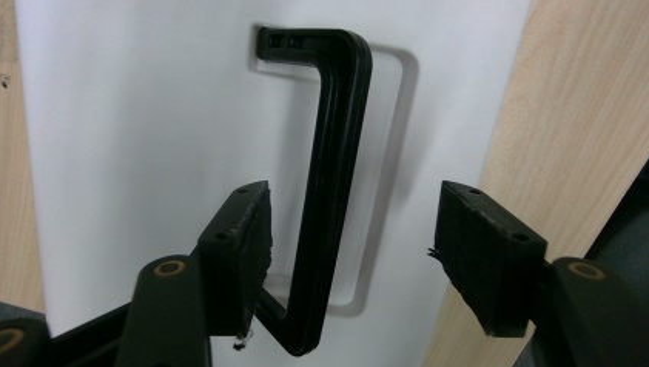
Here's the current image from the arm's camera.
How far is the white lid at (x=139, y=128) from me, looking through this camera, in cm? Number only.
12.8
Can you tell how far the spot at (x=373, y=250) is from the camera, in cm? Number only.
14.3
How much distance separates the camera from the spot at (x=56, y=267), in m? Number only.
0.145
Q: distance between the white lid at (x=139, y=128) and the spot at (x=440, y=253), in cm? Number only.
11.8
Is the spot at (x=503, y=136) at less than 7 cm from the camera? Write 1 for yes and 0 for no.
0
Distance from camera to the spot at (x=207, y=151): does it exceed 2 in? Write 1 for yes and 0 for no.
1
